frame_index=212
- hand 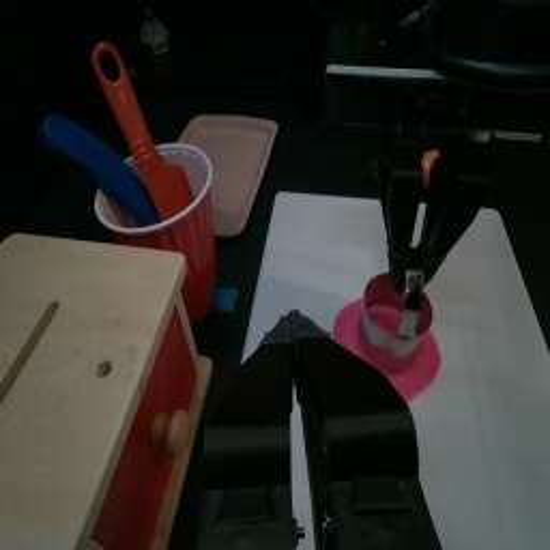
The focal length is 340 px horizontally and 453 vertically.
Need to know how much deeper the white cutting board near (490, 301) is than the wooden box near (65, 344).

Approximately 128 mm.

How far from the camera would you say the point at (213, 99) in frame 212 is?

The point at (213, 99) in frame 212 sits about 602 mm away.

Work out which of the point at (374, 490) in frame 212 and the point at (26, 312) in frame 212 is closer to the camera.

The point at (374, 490) in frame 212, I think.

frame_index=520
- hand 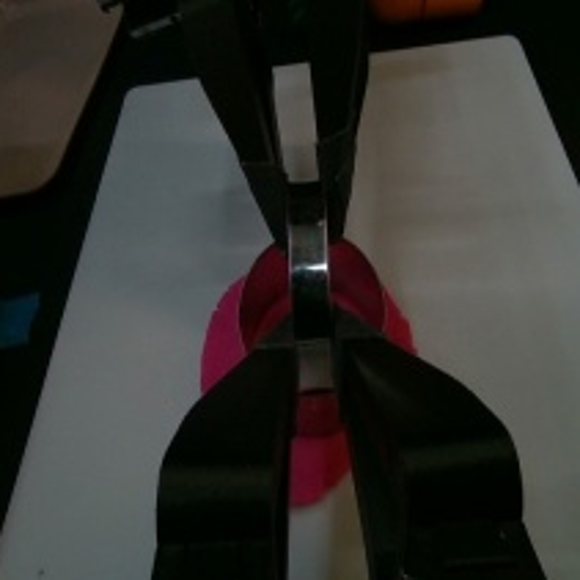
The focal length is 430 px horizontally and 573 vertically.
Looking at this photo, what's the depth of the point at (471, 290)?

198 mm from the camera.

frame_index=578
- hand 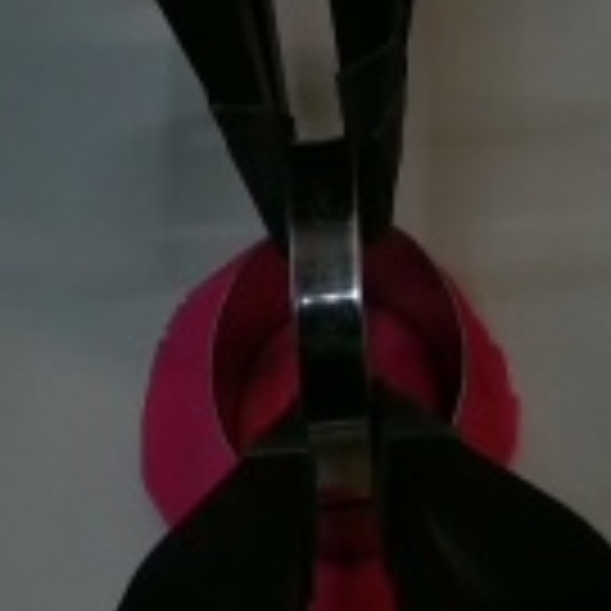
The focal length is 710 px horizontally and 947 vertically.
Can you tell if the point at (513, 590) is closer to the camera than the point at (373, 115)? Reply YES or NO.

YES.

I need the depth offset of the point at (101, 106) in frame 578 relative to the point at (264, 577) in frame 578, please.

It's 127 mm farther away.

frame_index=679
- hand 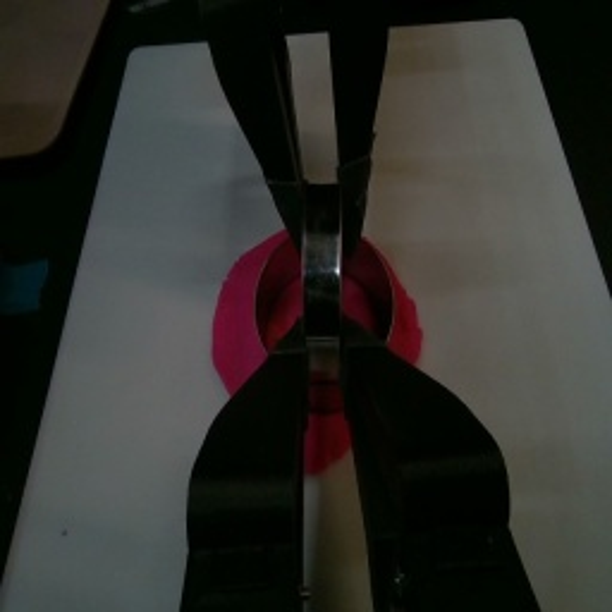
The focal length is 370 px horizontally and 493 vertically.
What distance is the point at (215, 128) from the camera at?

Approximately 202 mm.

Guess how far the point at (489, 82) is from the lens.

Roughly 194 mm from the viewpoint.

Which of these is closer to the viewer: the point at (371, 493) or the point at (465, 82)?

That's the point at (371, 493).

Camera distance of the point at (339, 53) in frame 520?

Roughly 139 mm from the viewpoint.

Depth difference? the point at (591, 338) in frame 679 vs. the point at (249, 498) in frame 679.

80 mm behind.

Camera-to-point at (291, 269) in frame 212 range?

It's 362 mm away.

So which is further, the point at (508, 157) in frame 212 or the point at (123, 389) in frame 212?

The point at (508, 157) in frame 212 is the farther one.

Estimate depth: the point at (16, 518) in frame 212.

I'd say 145 mm.

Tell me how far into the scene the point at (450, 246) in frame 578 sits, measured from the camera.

183 mm or so.

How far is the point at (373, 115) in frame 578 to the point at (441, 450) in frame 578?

That's roughly 46 mm.

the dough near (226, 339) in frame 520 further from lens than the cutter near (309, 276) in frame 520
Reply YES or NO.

YES.

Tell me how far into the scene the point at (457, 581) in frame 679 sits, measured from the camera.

Maybe 65 mm.

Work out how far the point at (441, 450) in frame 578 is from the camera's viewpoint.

117 mm.

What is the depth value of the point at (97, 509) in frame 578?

Depth: 167 mm.

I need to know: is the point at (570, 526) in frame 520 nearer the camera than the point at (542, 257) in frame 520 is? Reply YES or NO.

YES.

